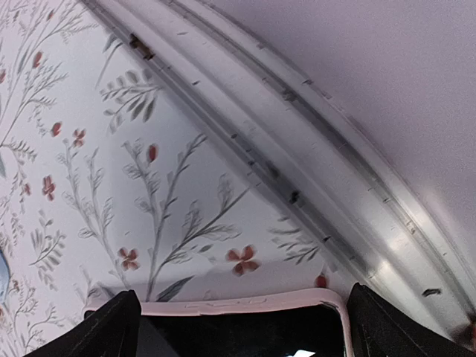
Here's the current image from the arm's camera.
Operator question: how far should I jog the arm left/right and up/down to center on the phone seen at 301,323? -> right by 2.4 cm / down by 0.6 cm
